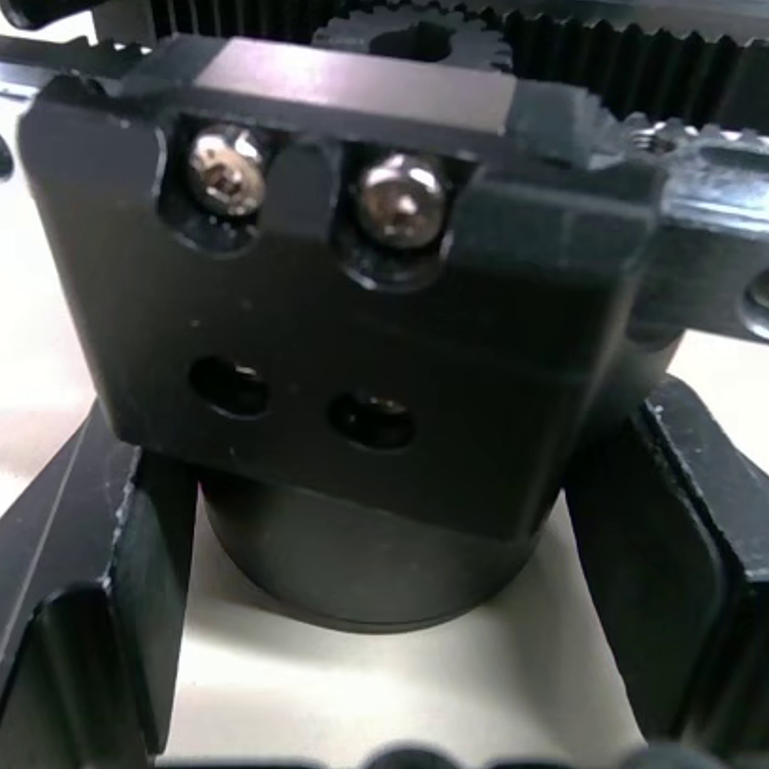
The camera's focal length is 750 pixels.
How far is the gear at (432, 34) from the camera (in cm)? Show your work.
Physical size ≈ 1.4 cm
Endpoints: (330, 20), (505, 44)
Apparent size = √((505 - 330)² + (44 - 20)²) = 177 px
Depth = focal length · physical size / apparent size = 750 · 1.4 / 177 = 5.9 cm
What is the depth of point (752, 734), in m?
0.060
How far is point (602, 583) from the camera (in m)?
0.073
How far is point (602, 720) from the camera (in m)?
0.078
